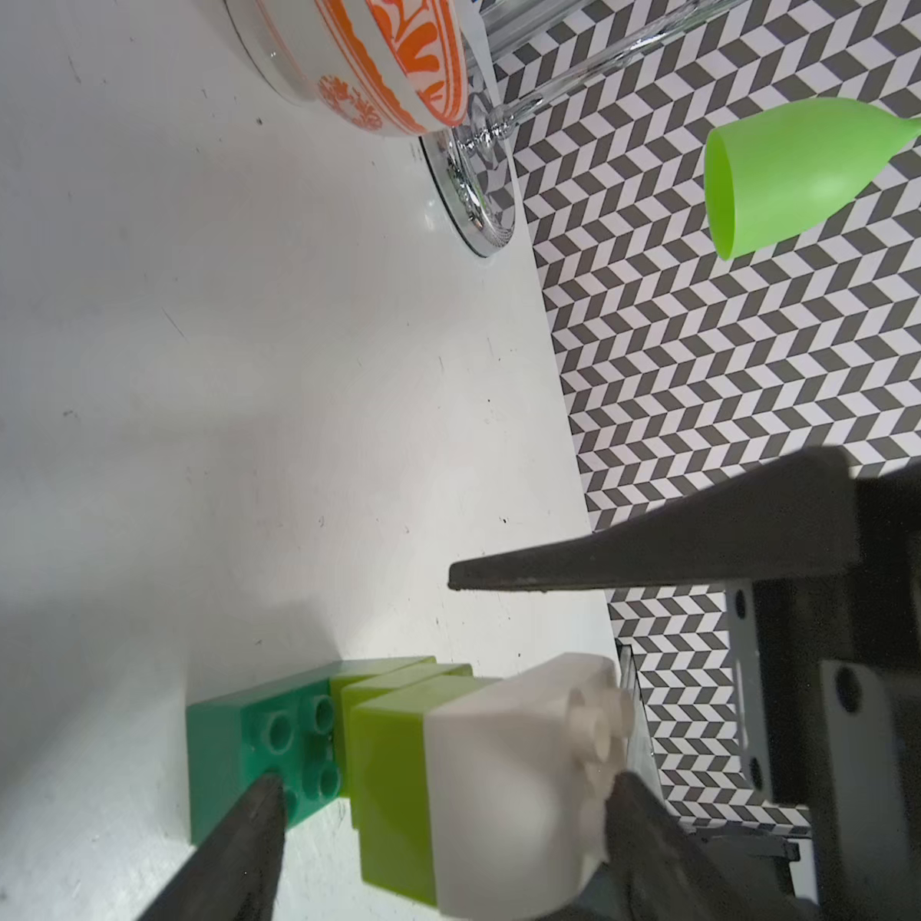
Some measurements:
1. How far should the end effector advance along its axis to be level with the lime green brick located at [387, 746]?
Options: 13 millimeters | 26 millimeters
13 millimeters
